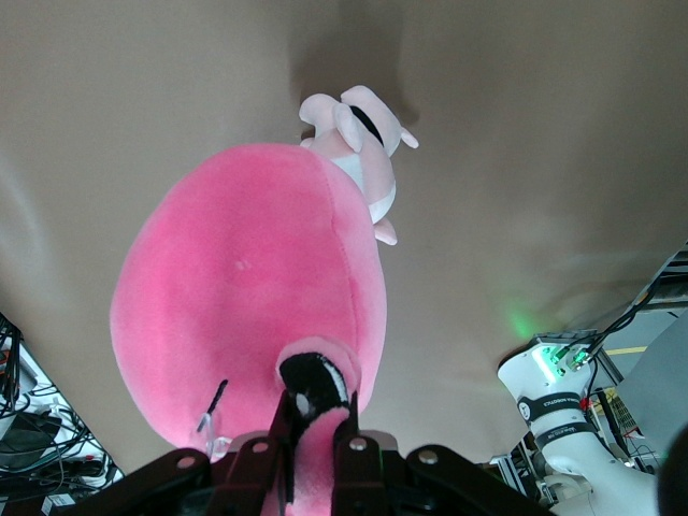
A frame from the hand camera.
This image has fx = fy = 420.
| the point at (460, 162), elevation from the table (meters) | 0.000 |
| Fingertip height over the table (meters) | 0.405 |
